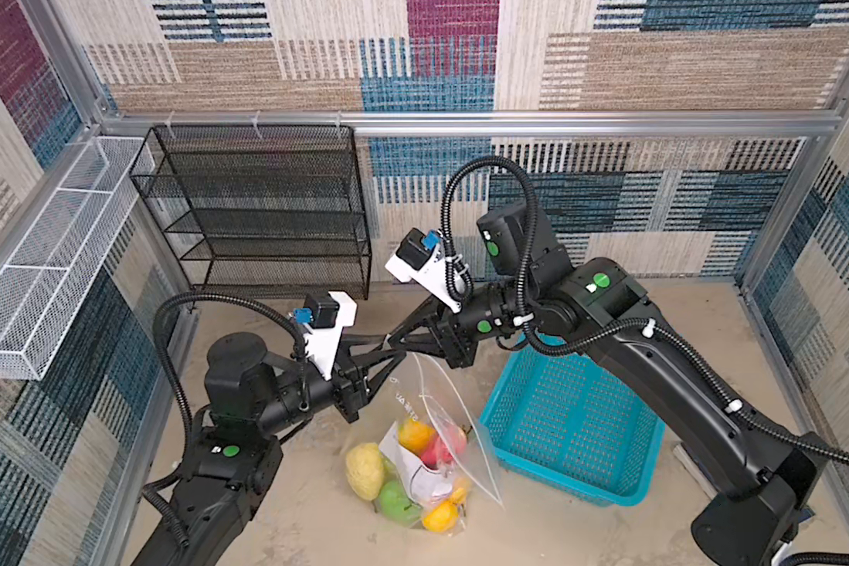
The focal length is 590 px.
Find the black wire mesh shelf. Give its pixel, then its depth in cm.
(234, 203), 110.6 cm
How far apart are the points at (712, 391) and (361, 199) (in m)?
0.73
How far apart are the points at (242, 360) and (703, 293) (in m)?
1.00
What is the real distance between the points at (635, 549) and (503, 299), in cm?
49.8
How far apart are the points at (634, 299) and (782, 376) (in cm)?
77.3
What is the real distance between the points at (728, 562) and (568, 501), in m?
0.40
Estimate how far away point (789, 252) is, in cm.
113.1
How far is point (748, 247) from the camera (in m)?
1.21
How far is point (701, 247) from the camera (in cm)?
121.0
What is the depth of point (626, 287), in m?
0.54
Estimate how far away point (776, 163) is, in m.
1.06
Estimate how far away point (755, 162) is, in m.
1.06
